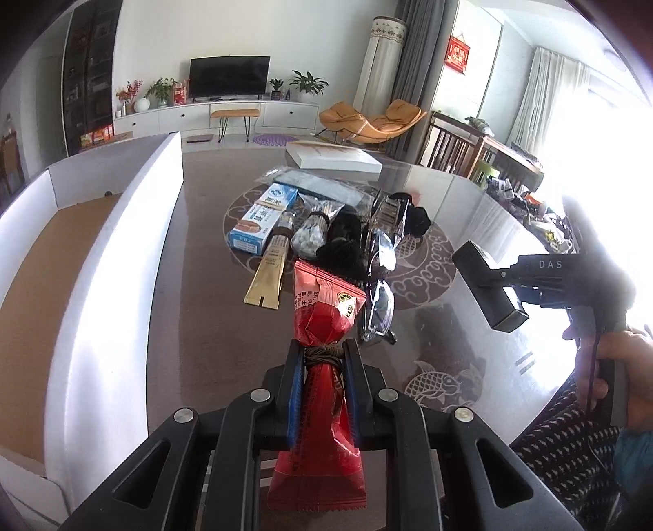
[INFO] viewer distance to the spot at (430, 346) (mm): 241
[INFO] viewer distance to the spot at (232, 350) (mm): 203
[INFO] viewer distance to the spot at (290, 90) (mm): 2296
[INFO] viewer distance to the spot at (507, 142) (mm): 2298
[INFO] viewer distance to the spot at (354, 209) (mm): 384
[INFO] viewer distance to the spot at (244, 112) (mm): 2045
